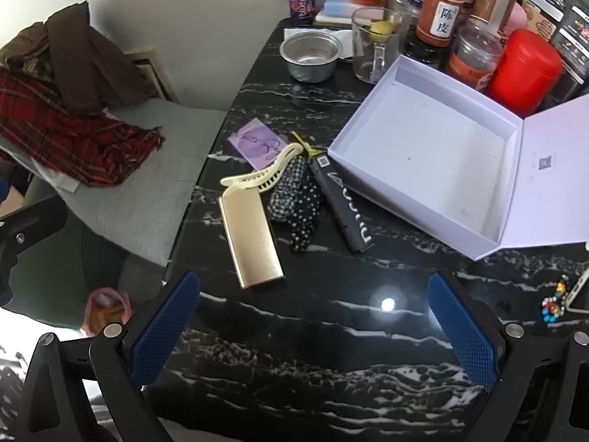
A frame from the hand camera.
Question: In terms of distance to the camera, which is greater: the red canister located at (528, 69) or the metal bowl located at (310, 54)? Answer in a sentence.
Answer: In terms of distance to the camera, between the red canister located at (528, 69) and the metal bowl located at (310, 54) the larger belongs to the metal bowl.

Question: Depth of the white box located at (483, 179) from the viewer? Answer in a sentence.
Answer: The depth at the white box located at (483, 179) is 34.2 centimetres.

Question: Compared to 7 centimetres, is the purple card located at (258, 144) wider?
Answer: no

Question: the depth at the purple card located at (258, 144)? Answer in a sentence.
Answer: Seen from the camera, the purple card located at (258, 144) lies at a depth of 34.8 centimetres.

